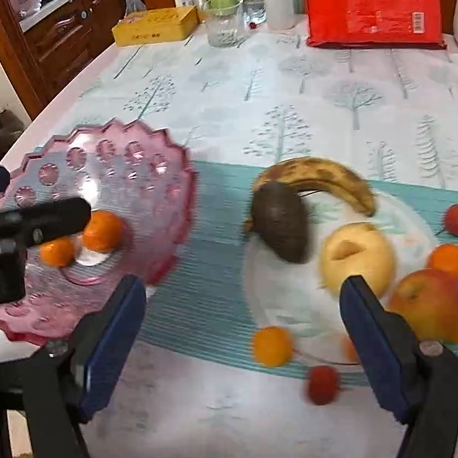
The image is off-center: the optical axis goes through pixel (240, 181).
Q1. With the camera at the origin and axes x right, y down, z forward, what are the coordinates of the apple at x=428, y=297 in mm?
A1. (143, 82, 221)

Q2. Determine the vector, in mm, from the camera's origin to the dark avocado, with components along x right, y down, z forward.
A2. (33, 20, 302)

